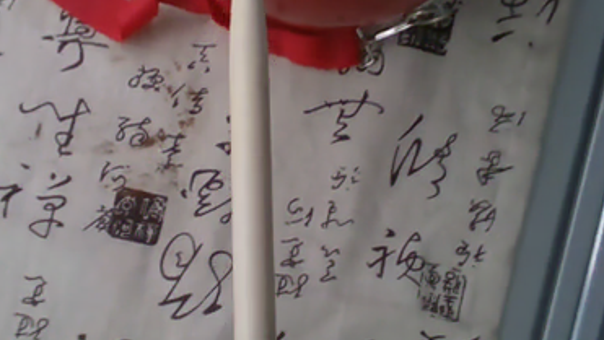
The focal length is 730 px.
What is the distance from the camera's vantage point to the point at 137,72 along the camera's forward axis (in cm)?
42.5

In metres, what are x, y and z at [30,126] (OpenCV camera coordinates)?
(-0.158, -0.026, 0.422)

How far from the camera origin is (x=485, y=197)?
433 mm

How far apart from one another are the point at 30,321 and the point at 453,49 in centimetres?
29.2

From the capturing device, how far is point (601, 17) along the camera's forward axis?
0.44 m

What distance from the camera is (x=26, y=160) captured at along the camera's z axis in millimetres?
422

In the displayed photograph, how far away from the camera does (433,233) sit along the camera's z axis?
430 millimetres

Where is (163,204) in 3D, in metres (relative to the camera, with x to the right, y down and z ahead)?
(-0.081, 0.020, 0.425)

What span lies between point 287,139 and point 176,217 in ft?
0.26

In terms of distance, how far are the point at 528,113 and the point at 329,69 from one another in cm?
11.9

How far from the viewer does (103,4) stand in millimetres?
423

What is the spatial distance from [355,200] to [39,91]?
19.5 centimetres

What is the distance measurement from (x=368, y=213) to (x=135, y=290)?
0.467 feet

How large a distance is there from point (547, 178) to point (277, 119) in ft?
0.53

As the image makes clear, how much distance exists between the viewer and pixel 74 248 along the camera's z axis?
1.387 feet

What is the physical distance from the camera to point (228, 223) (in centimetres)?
41.8

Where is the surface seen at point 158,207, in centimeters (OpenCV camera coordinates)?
(-8.4, 2.2, 42.5)

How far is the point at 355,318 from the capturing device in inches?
16.82
